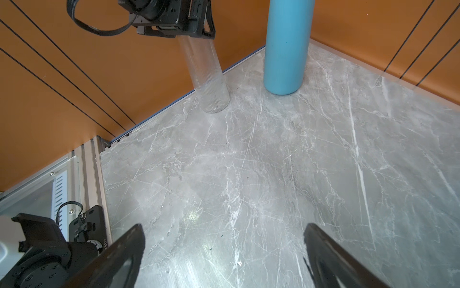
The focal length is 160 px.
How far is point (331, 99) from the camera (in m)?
0.392
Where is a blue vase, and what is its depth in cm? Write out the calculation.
Position in the image: (286, 50)
Endpoints: (265, 44), (307, 48)
Apparent size = √((307 − 265)² + (48 − 44)²) = 42 px
Actual size ≈ 8.6 cm
Distance = focal length × actual size / apparent size = 160 × 8.6 / 42 = 32.8 cm
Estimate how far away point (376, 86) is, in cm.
38.5
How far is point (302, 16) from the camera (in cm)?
28.2
